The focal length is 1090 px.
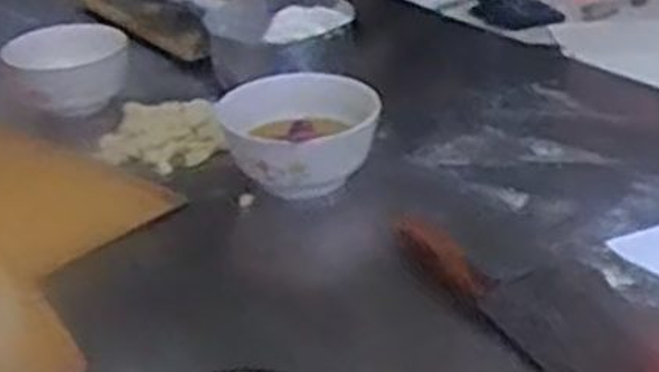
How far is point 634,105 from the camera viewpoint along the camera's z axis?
1.26 meters

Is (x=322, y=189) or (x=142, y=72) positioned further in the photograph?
(x=142, y=72)

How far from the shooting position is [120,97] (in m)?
1.27

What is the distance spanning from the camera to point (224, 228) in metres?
1.06

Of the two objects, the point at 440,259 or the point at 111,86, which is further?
the point at 111,86

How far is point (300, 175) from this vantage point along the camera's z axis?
3.343ft

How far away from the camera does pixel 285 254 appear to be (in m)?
1.03

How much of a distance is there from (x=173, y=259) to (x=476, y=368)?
0.34 m

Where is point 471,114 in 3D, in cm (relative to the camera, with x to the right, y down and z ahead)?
(15.7, -7.9, 120.8)

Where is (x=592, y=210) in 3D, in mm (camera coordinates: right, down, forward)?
(247, 23, 1018)

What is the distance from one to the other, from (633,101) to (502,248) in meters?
0.41

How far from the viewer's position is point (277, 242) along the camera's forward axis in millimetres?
1041

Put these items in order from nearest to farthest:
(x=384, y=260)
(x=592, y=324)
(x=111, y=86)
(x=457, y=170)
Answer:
(x=592, y=324)
(x=384, y=260)
(x=457, y=170)
(x=111, y=86)

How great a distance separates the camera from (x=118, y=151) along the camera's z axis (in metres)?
1.17

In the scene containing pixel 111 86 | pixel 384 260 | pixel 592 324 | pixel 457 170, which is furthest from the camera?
pixel 111 86

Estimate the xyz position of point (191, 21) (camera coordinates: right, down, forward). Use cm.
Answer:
(-17.3, -20.6, 139.1)

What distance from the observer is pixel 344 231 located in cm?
102.0

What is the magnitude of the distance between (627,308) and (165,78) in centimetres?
67.1

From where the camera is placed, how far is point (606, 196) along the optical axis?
1042 millimetres

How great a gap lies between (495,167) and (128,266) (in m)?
0.38

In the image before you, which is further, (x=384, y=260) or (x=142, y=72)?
(x=142, y=72)

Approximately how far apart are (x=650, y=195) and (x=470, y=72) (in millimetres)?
581

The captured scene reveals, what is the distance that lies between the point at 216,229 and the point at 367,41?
1.958 ft
